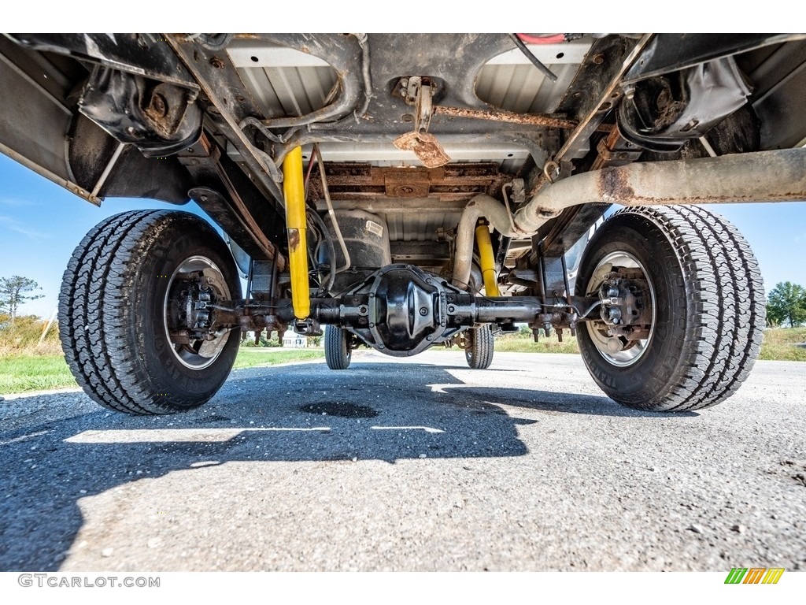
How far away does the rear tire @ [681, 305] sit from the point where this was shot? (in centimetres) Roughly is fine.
Looks like 127 centimetres.
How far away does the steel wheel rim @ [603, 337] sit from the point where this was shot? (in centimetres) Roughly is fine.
Looks like 166 centimetres.
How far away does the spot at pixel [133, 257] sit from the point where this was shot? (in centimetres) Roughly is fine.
Looks like 125 centimetres.
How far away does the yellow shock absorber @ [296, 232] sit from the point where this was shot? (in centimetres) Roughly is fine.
Looks like 130 centimetres.
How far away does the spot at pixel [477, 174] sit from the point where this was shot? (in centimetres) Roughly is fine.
Looks like 155 centimetres.
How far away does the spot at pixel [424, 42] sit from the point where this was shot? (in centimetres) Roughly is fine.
Looks like 94 centimetres.
